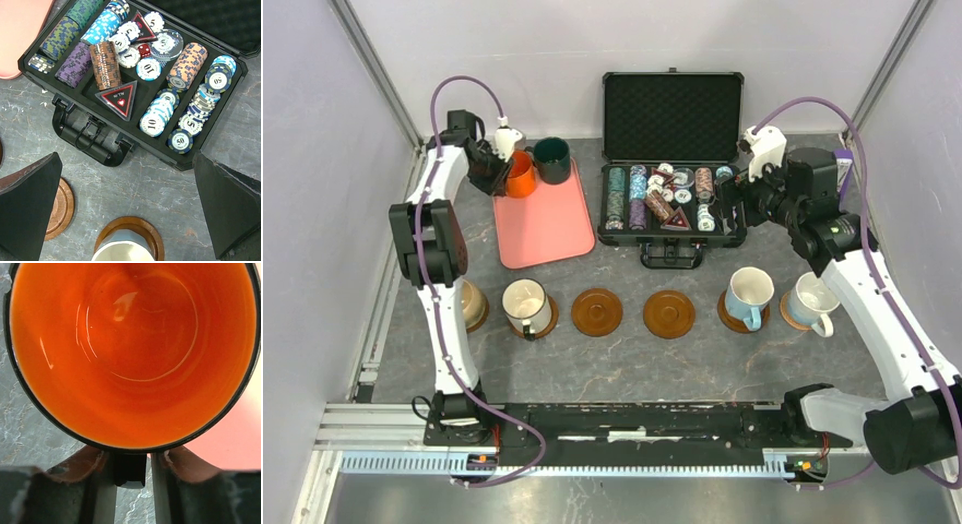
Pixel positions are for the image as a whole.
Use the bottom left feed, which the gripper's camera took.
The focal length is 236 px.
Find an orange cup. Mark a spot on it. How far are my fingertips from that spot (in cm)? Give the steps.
Where the fingertips would meet: at (134, 423), depth ≈ 14.9 cm
Orange cup: at (131, 350), depth ≈ 15.0 cm
Ahead = object depth - fingertip depth = 15.0 - 14.9 = 0.1 cm
Right of the fingertips ≈ -0.2 cm
Down from the fingertips ≈ -4.7 cm
Straight-line distance = √(ahead² + right² + down²) = √(0.1² + (-0.2)² + (-4.7)²) = 4.7 cm
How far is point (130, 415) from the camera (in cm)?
10.6
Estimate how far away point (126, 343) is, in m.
0.15
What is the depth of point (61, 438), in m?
0.20
